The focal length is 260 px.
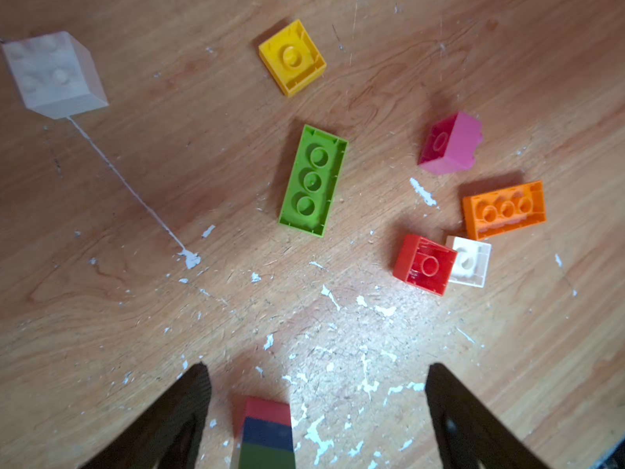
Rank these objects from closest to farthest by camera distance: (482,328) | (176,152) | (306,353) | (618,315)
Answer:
(176,152) → (306,353) → (482,328) → (618,315)

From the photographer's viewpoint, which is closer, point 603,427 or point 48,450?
point 48,450

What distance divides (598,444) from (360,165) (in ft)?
1.102

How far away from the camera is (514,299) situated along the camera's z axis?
0.730ft

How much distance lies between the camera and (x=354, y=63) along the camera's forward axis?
187mm

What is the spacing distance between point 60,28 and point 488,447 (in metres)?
0.267

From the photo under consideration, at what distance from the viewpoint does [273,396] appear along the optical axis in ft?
0.637

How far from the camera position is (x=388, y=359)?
0.207m

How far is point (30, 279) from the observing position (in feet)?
0.538

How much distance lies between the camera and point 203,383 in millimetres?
95

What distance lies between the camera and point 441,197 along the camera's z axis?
205 millimetres

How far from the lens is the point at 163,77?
167 mm

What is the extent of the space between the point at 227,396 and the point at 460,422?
0.164m

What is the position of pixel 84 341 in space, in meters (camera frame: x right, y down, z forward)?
(-0.145, 0.063, 0.171)

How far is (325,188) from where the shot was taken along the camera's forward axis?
0.181 metres

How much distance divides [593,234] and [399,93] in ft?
0.706

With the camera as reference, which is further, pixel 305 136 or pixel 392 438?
pixel 392 438

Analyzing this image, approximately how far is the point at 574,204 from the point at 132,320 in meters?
0.358

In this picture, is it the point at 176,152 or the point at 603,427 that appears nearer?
the point at 176,152

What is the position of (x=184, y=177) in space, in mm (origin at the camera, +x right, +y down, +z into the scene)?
(-84, -35, 174)

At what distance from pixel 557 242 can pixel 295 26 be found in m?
0.267

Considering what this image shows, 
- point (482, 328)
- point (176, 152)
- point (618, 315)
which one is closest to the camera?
point (176, 152)

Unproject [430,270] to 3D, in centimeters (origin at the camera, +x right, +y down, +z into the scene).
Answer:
(8.4, 2.3, 18.6)
